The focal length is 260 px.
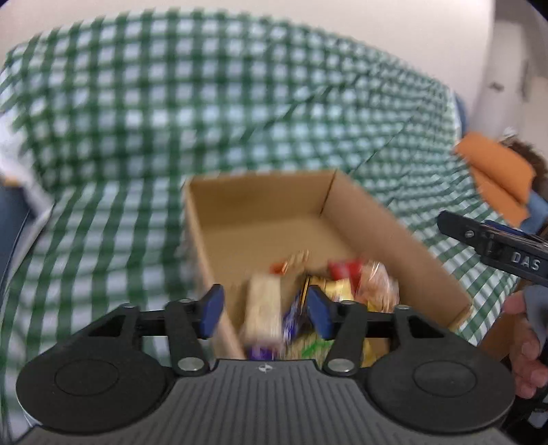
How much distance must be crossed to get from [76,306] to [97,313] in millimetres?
39

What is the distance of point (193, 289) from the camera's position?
1.194ft

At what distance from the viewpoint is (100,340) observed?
0.197 ft

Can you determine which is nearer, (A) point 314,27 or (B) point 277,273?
(B) point 277,273

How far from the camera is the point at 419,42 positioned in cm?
80.4

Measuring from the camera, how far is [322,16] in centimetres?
62.6

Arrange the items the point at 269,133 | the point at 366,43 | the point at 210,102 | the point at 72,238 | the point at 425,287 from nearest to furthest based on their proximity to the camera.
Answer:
the point at 425,287, the point at 72,238, the point at 210,102, the point at 269,133, the point at 366,43

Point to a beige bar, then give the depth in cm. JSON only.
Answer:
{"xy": [263, 308], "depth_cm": 27.9}

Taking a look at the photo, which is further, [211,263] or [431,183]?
[431,183]

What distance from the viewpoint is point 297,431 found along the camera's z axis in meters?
0.039

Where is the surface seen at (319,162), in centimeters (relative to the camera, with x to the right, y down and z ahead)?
(13.3, -17.0, 62.5)

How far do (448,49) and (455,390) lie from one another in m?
1.676

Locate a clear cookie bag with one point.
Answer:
(378, 291)

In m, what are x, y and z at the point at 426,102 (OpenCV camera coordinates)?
(0.686, -0.546, 0.843)

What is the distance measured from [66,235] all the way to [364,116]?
2.803ft

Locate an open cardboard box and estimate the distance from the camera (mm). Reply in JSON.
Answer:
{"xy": [362, 219], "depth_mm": 418}

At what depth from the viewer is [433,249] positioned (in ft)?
1.767

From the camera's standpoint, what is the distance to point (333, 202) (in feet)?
1.583

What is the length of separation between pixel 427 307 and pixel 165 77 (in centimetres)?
67.4

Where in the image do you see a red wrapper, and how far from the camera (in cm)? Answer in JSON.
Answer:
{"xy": [346, 269], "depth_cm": 36.8}

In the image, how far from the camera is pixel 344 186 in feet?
1.475
